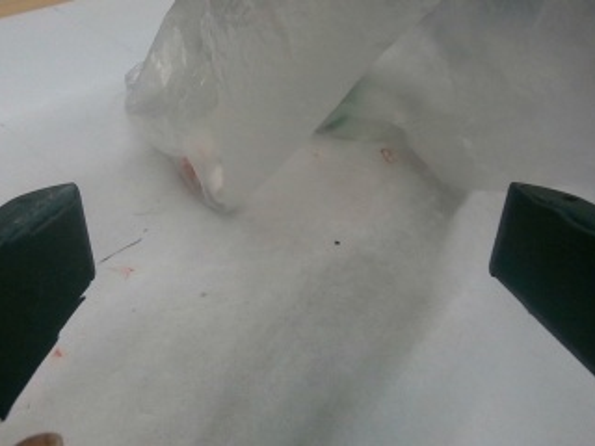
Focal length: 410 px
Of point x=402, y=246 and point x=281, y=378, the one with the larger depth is point x=402, y=246.
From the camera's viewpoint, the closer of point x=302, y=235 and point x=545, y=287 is point x=545, y=287.
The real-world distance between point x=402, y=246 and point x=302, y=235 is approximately 0.05 metres.
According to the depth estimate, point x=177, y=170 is 0.23 metres from the camera.
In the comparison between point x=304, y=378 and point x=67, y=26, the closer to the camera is point x=304, y=378.
